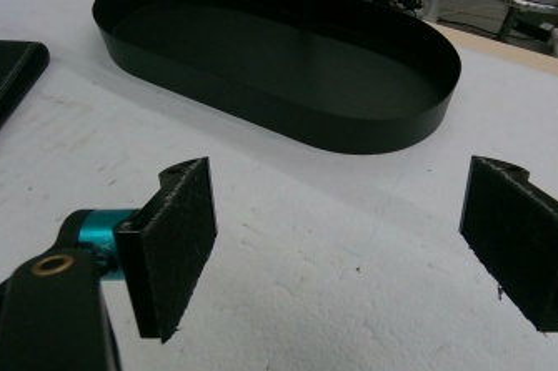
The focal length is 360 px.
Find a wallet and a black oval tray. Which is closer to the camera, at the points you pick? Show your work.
Wallet: at (2, 65), depth ≈ 25.0 cm
Black oval tray: at (330, 70), depth ≈ 28.9 cm
Compare the depths: 25.0 < 28.9
Closer to the camera: wallet
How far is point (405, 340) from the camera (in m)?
0.163
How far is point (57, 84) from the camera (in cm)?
26.2
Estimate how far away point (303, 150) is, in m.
0.236
